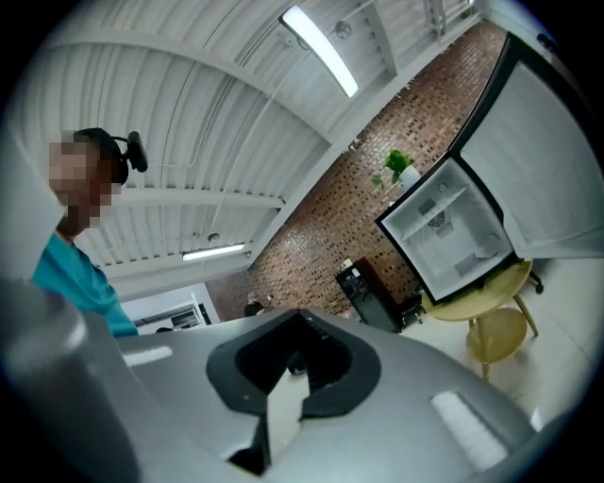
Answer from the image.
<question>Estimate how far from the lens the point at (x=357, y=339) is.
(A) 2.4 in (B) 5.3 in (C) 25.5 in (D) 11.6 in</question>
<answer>(A) 2.4 in</answer>
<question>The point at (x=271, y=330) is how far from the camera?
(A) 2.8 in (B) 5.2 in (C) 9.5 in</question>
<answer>(A) 2.8 in</answer>
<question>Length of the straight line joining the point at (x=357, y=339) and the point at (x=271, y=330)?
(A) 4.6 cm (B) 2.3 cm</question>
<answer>(A) 4.6 cm</answer>
